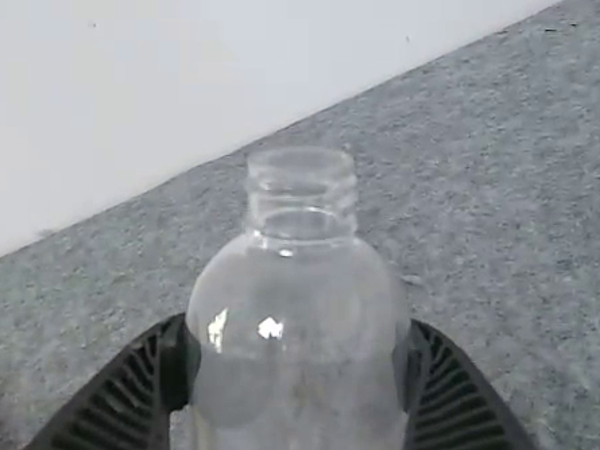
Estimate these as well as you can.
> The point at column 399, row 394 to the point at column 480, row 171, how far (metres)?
0.295 meters
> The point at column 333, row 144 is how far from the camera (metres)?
0.467 meters
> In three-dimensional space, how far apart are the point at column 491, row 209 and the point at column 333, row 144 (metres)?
0.148 meters
